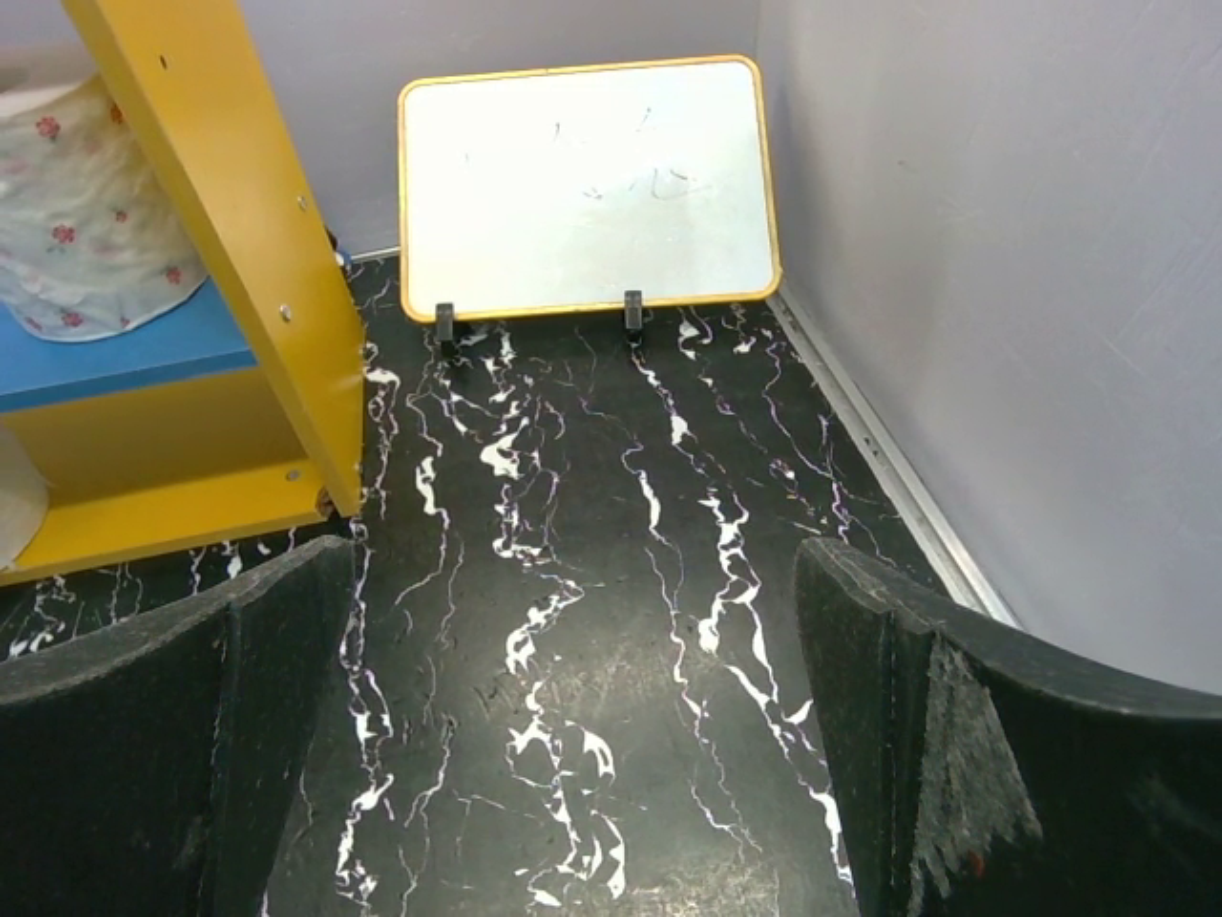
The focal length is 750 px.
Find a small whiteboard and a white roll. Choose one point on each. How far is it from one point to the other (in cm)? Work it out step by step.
Small whiteboard: pixel (562, 190), depth ≈ 60.1 cm
White roll: pixel (100, 258), depth ≈ 37.4 cm
Offset across the image ≈ 24.7 cm
Depth offset = 60.1 - 37.4 = 22.7 cm
Straight-line distance = √(offset across the image² + depth offset²) = √(24.7² + 22.7²) = 33.5 cm
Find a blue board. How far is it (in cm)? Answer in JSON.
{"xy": [193, 342], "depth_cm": 39.3}
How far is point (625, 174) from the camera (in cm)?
60.1
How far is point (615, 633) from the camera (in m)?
0.42
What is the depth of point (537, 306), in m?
0.59
